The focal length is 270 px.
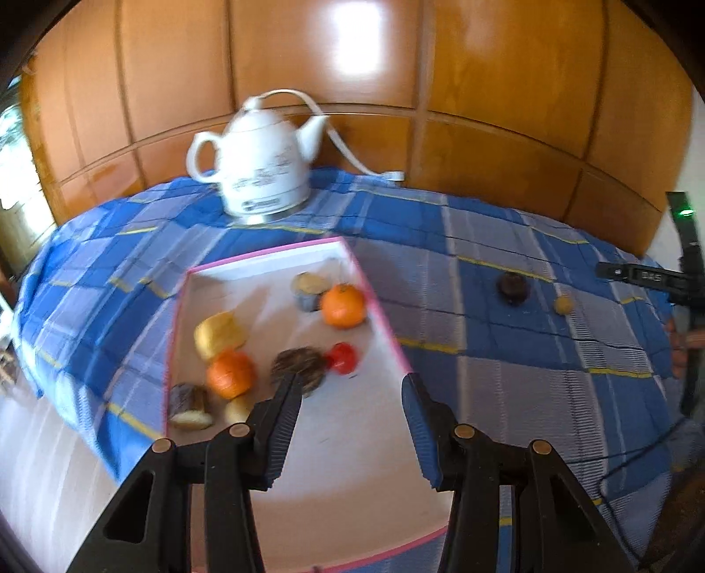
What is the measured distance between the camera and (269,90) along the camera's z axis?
395 mm

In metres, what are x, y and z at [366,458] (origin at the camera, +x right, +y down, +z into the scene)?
(0.011, 0.107, 0.172)

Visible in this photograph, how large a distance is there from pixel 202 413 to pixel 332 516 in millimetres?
116

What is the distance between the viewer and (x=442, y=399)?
205 mm

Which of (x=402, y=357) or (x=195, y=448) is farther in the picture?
(x=402, y=357)

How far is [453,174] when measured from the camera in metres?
0.475

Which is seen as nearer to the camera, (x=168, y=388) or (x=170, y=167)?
(x=168, y=388)

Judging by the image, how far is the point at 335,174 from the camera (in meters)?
0.513

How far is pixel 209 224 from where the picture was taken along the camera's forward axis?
1.289ft

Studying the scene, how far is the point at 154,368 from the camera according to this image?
0.214 meters

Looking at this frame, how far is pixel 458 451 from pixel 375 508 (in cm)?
12.1

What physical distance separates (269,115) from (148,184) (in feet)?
1.857

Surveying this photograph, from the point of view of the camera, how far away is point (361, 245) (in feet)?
1.129

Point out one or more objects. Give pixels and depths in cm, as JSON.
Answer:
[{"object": "blue checked tablecloth", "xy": [484, 351], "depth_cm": 24.0}, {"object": "small yellow fruit", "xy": [563, 304], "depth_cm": 27.0}, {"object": "white kettle", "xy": [265, 171], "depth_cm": 33.6}, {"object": "dark round fruit", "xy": [512, 287], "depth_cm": 28.0}, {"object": "pink-rimmed white tray", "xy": [381, 318], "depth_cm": 22.5}]

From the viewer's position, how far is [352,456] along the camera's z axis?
0.566ft

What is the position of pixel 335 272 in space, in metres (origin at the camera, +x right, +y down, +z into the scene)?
(-0.017, -0.040, 0.300)

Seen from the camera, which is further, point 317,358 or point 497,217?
point 497,217

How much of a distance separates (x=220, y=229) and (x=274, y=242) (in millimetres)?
115
